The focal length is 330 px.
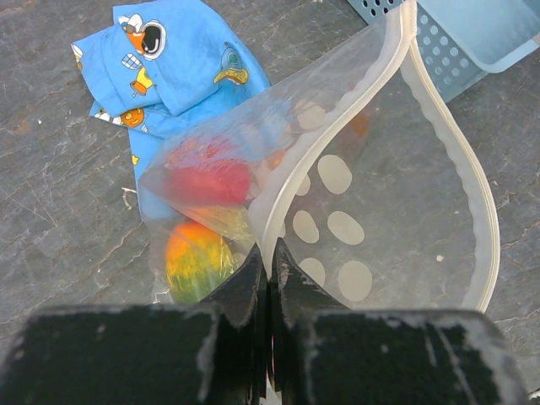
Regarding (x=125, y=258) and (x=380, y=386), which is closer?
(x=380, y=386)

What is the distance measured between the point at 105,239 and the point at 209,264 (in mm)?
134

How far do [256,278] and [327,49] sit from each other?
36.6 cm

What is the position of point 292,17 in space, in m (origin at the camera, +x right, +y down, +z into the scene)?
(0.021, -0.226, 0.399)

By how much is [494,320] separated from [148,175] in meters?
0.381

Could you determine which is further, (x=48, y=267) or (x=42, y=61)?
(x=42, y=61)

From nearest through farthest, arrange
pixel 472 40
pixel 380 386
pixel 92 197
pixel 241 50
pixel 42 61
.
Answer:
pixel 380 386 < pixel 241 50 < pixel 92 197 < pixel 42 61 < pixel 472 40

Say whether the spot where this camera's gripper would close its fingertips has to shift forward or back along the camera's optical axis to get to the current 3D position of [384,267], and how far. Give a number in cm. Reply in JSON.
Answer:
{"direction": "forward", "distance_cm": 19.4}

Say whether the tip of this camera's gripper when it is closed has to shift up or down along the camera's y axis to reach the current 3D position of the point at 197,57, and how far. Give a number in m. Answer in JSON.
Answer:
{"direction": "up", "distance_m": 0.165}

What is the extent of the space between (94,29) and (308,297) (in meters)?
0.436

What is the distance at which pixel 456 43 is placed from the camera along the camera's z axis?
0.305m

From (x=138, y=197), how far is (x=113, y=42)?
0.553 feet

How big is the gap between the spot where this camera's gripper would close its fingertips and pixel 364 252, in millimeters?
221

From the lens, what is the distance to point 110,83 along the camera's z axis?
0.342 metres

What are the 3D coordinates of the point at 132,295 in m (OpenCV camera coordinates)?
(-0.140, 0.092, 0.322)

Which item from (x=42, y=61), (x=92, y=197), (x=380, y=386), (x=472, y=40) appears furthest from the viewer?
(x=472, y=40)

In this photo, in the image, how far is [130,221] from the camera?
1.107ft

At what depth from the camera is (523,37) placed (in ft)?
1.337

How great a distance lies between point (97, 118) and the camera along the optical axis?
0.360 m

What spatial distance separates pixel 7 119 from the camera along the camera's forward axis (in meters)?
0.355

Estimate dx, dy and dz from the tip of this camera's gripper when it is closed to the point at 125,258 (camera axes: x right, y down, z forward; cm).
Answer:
(-14.8, 3.8, 18.0)

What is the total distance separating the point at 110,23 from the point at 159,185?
0.228m

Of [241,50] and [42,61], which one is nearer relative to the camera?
[241,50]

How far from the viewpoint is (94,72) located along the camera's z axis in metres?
0.348

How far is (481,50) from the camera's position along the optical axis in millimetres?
399

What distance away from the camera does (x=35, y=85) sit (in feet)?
1.196

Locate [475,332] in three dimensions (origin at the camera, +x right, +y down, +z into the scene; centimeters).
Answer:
(2.0, 1.3, 3.2)
